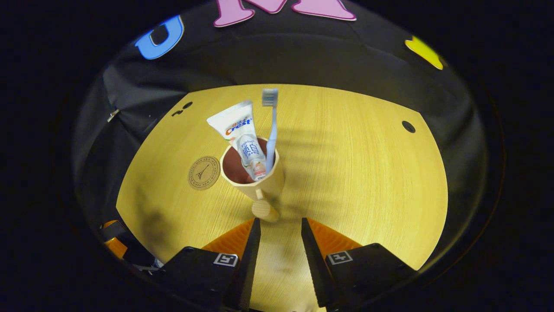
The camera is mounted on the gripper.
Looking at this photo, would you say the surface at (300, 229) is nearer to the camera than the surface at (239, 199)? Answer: yes
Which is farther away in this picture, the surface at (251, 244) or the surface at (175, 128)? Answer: It's the surface at (175, 128).
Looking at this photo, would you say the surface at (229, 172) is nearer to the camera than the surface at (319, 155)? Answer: yes
